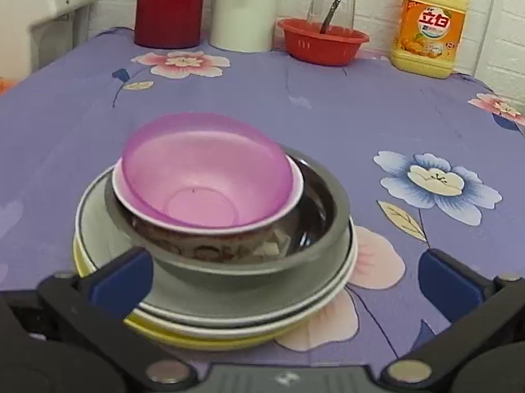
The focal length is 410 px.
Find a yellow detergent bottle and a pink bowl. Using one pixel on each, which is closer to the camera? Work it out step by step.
Yellow detergent bottle: pixel (436, 5), depth ≈ 79.5 cm
Pink bowl: pixel (205, 171), depth ≈ 26.7 cm
Comparison: 26.7 < 79.5
Closer to the camera: pink bowl
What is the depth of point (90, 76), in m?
0.533
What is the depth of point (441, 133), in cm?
55.2
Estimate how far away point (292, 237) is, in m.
0.220
